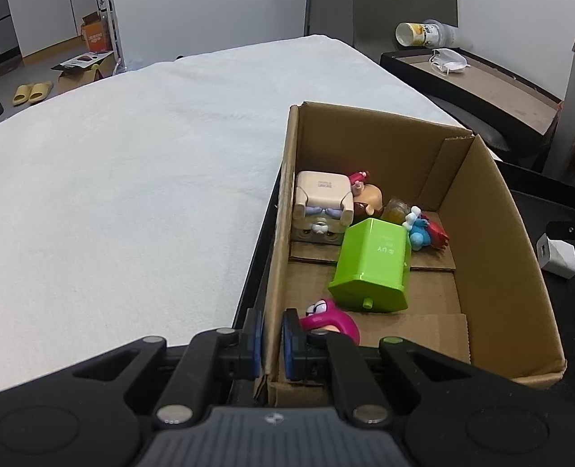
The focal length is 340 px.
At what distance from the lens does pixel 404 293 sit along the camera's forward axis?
8.02 inches

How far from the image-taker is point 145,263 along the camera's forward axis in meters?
0.263

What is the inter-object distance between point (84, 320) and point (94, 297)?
0.072ft

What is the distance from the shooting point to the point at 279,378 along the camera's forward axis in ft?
0.407

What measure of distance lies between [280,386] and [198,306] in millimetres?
138

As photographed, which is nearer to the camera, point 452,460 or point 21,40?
point 452,460

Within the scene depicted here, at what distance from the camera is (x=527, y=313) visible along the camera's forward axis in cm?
15.6

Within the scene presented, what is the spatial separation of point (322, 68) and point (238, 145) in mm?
265

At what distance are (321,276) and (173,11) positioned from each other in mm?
1486

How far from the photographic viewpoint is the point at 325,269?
25.7 centimetres

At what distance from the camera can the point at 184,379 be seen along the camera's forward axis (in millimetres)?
70

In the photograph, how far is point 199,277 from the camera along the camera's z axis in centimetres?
25.8

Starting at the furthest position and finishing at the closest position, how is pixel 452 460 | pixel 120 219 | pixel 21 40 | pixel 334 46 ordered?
pixel 21 40 > pixel 334 46 > pixel 120 219 > pixel 452 460

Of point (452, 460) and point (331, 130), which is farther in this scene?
point (331, 130)

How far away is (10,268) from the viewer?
24.5 centimetres

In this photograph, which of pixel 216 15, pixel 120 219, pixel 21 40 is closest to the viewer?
pixel 120 219

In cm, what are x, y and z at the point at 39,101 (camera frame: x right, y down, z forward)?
(-132.9, -72.4, 133.3)

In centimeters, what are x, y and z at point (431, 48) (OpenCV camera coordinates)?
(37.9, -48.0, 71.5)

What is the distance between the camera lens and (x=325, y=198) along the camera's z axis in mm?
240

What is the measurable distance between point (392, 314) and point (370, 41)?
0.730m

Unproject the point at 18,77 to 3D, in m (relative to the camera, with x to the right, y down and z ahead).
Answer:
(-1.899, -1.127, 1.597)

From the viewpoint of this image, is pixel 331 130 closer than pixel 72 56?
Yes

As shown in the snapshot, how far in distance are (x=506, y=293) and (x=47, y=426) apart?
0.233 metres
